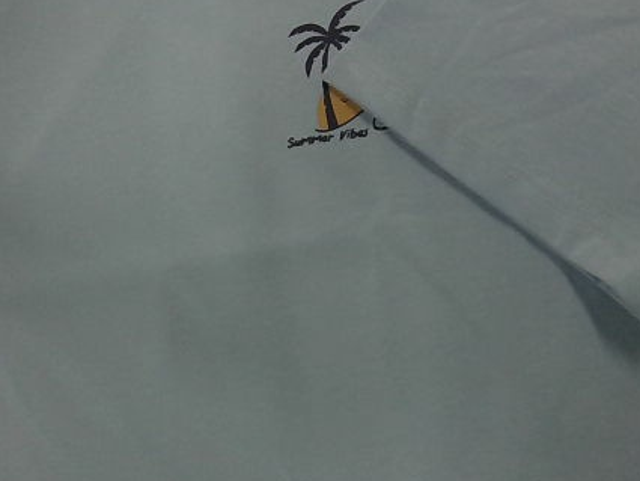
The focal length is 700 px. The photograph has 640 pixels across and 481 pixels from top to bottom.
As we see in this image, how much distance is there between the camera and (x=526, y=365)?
26.5cm

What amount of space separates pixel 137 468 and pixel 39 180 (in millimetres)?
166

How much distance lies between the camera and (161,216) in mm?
345

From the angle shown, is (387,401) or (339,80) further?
(339,80)

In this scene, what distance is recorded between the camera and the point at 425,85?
29.9 centimetres

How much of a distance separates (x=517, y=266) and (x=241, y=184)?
13.3 centimetres

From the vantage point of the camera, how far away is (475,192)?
284mm

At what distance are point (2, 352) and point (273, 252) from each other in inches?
6.39

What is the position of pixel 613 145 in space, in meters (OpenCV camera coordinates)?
(0.112, -0.036, 0.265)

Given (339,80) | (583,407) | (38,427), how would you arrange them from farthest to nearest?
(38,427)
(339,80)
(583,407)

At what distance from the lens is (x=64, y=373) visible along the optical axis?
348 mm

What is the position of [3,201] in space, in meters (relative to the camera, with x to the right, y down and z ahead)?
(-0.177, -0.022, 0.389)

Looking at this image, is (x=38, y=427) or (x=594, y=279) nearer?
(x=594, y=279)

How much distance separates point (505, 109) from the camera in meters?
0.283

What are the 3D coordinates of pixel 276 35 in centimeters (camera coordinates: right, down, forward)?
(-2.2, -10.1, 34.0)

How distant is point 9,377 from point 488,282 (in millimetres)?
247

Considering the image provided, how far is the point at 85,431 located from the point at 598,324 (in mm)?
236

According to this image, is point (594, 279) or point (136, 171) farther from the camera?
point (136, 171)

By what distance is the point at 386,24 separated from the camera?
0.313 meters

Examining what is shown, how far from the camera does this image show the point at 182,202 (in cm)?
34.1

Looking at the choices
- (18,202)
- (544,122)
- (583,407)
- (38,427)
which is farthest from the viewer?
(18,202)

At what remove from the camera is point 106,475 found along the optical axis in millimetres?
326

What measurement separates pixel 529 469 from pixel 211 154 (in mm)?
198
